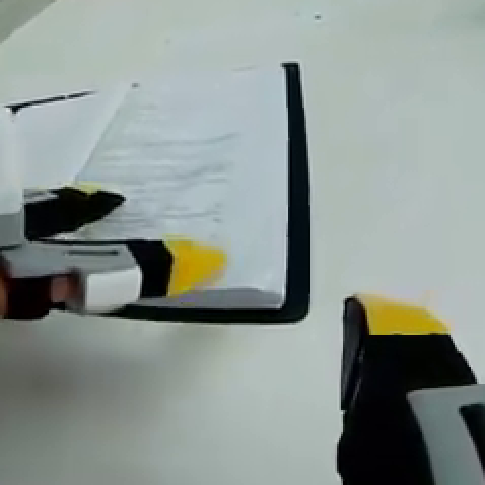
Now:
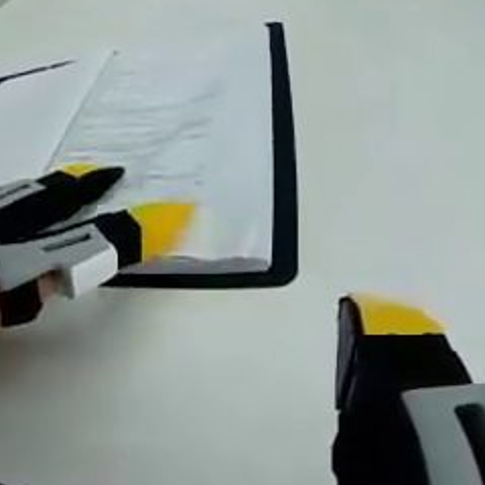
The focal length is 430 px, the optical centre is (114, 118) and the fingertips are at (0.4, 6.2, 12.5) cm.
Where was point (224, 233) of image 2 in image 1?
[242, 272]
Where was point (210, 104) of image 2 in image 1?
[228, 145]
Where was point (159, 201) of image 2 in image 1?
[179, 238]
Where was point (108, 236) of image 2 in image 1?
[136, 256]
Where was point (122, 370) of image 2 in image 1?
[142, 397]
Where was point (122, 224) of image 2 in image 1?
[151, 250]
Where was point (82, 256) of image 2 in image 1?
[102, 268]
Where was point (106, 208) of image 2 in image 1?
[130, 235]
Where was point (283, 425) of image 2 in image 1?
[292, 450]
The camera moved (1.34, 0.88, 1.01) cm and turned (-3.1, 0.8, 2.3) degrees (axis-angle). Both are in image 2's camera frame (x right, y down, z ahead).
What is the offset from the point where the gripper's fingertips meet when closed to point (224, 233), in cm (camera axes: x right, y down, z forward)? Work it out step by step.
In image 1: (242, 272)
Lens distortion: too large to triangulate
Estimated depth: about 23.6 cm
Right of the camera: about 6.3 cm
Down from the camera: about 6.6 cm
From the fingertips = (right, down, depth) - fingertips = (6.3, 6.6, 23.6) - (0.4, 6.2, 12.5) = (5.9, 0.4, 11.1) cm
Between the fingers? no
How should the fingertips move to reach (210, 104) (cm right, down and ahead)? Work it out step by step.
In image 1: (228, 145)
Lens distortion: too large to triangulate
Estimated depth: about 35.0 cm
Right of the camera = (x - centre x) * depth / focal length = (210 - 114) * 35.0 / 430 = 7.8 cm
Down from the camera = (y - centre y) * depth / focal length = (104 - 118) * 35.0 / 430 = -1.1 cm
From the fingertips = (right, down, depth) - fingertips = (7.8, -1.1, 35.0) - (0.4, 6.2, 12.5) = (7.4, -7.3, 22.5) cm
Between the fingers? no
